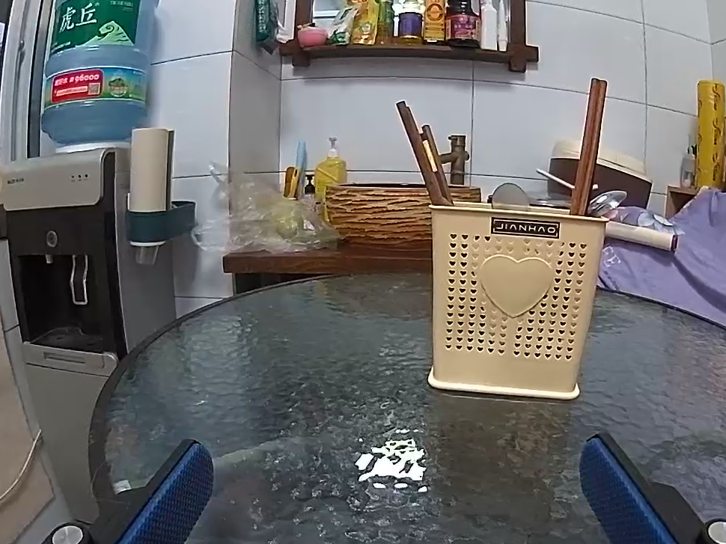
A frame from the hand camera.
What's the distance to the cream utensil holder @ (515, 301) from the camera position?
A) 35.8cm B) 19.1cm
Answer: A
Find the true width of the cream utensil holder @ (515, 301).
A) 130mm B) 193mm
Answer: A
